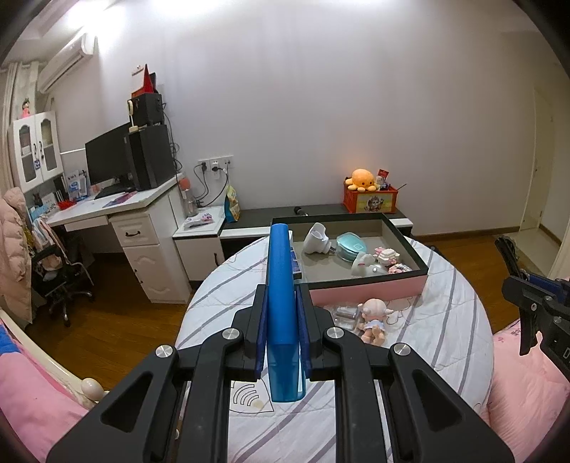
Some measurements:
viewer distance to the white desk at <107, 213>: 95.4 centimeters
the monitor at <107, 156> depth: 115.8 centimeters
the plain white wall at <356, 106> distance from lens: 119.4 centimeters
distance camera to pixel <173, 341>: 104.5 centimeters
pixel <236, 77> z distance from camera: 110.5 centimeters
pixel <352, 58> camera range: 102.3 centimeters
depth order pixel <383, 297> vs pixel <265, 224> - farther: Pixel <265, 224>
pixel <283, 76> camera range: 110.5 centimeters
